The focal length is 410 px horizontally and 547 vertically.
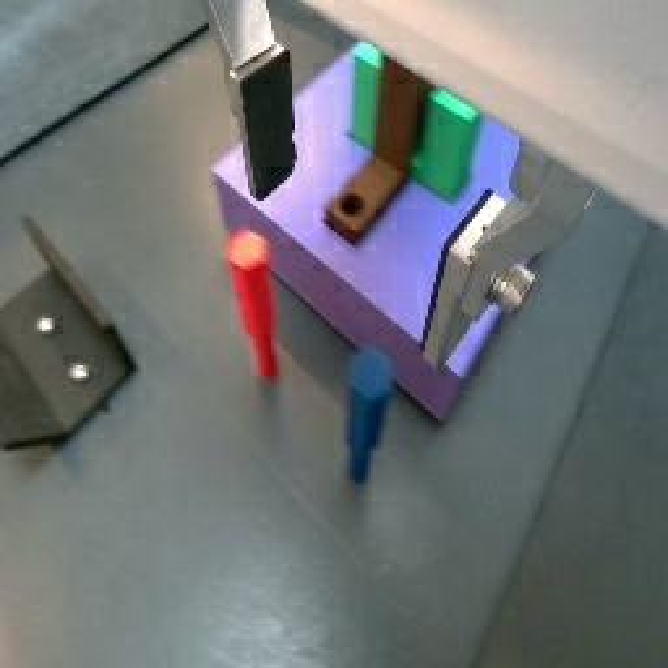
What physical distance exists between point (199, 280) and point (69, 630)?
8.11 inches

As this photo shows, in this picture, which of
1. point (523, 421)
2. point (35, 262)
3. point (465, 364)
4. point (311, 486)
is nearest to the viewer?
point (465, 364)

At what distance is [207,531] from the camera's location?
0.861ft

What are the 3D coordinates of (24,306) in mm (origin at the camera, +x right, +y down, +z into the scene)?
(-250, -17, 333)

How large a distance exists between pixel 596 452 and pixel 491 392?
71 millimetres

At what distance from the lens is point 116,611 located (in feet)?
0.795

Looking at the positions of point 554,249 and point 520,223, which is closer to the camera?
point 520,223

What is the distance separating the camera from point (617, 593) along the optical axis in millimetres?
203

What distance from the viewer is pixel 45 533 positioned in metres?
0.262

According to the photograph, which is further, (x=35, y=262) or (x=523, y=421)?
(x=35, y=262)

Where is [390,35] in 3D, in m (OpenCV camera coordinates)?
(0.012, -0.042, 0.075)

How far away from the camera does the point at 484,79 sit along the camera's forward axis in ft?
0.216

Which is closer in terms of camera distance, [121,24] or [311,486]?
[311,486]

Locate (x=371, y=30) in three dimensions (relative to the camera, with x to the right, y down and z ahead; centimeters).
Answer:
(0.9, -4.3, 7.7)

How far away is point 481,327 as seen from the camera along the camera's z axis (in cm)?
26.4

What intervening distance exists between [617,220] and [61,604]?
1.649 ft

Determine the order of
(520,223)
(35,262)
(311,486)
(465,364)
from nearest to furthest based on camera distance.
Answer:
(520,223), (465,364), (311,486), (35,262)

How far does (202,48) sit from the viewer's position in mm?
517

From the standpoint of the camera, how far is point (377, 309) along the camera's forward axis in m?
0.273

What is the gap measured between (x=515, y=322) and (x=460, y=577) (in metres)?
0.163

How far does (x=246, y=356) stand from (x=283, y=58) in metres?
0.194

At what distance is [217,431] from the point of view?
29.2 centimetres

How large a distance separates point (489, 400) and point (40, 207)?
0.430 meters
